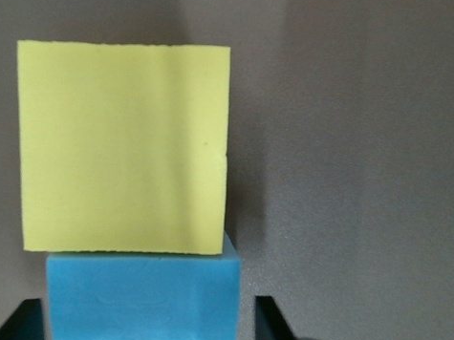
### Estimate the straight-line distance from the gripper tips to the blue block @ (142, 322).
5.4 centimeters

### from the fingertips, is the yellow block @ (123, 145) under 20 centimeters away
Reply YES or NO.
YES

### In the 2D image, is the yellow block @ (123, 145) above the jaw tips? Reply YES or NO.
YES

